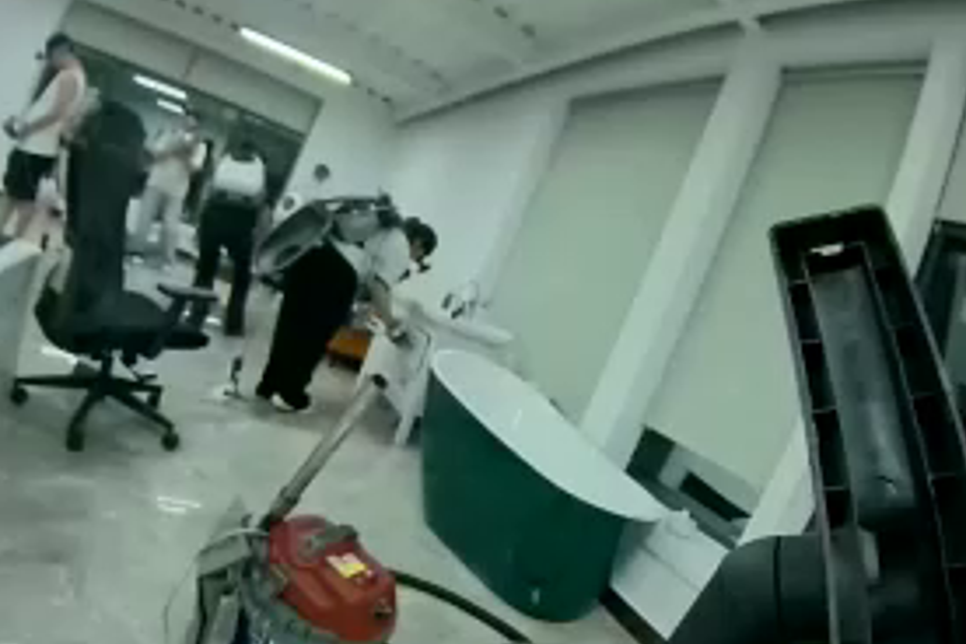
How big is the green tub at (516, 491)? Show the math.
Actual span ≈ 96.1 cm
Edges: (427, 408), (608, 578)
Span in the image = √((608 − 427)² + (578 − 408)²) = 248 px
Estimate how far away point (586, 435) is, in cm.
246.0
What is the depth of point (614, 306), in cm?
275.4
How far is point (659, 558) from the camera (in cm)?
192.7
